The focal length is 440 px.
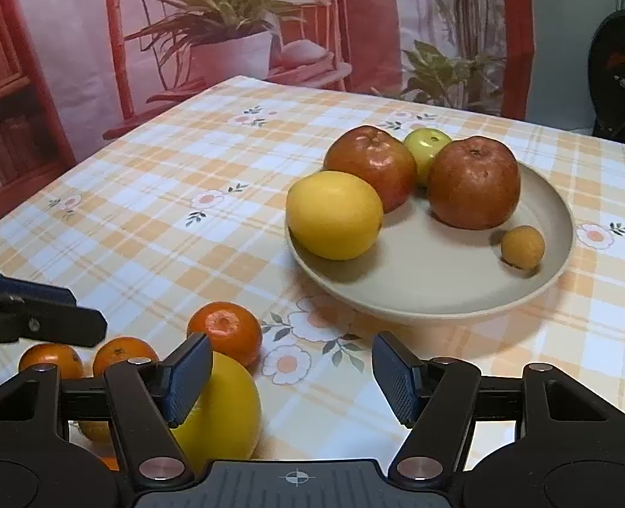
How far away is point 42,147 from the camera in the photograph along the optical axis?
0.631 metres

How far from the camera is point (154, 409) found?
75 millimetres

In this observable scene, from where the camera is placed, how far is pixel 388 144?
29.3 centimetres

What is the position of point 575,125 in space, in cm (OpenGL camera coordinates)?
(99.8, 46.9, -138.3)

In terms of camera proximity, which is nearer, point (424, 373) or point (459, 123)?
point (424, 373)

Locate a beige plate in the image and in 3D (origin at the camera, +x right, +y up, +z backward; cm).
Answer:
(547, 262), at (14.9, -0.6, -25.0)

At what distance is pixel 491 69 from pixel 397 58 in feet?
0.829

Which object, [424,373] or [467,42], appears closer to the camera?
[424,373]

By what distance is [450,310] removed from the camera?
24.4 centimetres

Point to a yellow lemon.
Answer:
(334, 215)

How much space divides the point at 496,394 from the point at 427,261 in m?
0.194

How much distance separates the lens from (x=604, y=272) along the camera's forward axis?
248 millimetres

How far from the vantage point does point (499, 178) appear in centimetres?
26.1

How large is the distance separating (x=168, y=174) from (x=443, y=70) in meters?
0.674

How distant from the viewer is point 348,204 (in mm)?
259

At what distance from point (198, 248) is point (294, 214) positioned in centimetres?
9.6

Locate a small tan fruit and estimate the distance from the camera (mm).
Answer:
(522,245), 247 mm

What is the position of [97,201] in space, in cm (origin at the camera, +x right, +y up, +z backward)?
(-21.9, 5.3, -40.9)

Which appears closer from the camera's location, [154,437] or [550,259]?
[154,437]

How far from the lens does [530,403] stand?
74mm
